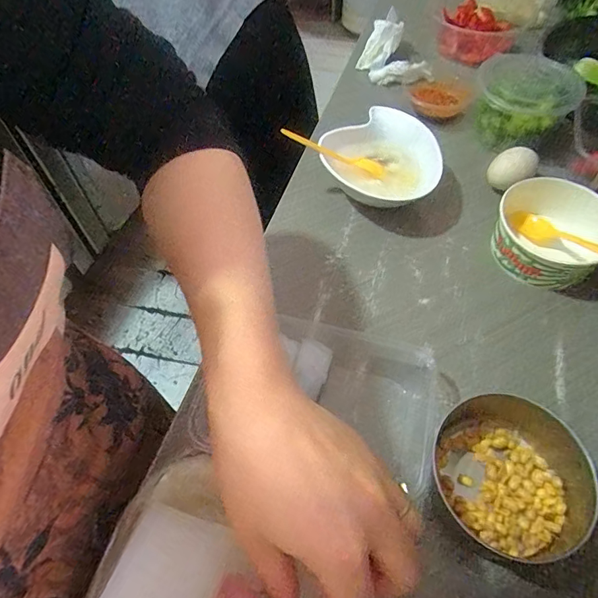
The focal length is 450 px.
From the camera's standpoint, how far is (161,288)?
145.4 centimetres

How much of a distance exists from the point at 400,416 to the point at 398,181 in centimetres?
24.2

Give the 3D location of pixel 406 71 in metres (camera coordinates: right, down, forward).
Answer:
(0.139, -0.294, 0.565)

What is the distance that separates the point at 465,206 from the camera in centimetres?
47.4

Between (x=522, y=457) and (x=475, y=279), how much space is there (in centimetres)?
16.4

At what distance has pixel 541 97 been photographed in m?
0.455

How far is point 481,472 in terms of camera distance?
32.5cm

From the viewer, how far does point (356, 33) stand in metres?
2.004

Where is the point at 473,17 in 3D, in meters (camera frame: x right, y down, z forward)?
(0.256, -0.413, 0.636)

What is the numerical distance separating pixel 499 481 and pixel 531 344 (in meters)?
0.122

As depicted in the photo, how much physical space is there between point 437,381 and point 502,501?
96 mm

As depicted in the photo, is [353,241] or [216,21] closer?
[353,241]

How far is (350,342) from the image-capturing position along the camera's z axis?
0.386 m

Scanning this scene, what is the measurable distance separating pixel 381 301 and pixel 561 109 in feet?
0.928

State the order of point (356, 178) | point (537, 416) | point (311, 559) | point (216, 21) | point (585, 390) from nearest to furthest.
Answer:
point (311, 559), point (537, 416), point (585, 390), point (356, 178), point (216, 21)

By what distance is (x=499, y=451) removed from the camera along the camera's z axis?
33.5 cm

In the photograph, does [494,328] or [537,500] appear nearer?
[537,500]

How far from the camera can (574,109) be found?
45.0cm

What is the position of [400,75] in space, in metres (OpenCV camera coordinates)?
(0.133, -0.293, 0.574)

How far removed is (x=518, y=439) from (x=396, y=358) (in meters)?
0.107

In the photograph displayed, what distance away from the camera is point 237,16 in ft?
2.276

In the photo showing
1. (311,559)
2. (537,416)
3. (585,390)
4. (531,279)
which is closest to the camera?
(311,559)

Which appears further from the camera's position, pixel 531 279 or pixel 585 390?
pixel 531 279
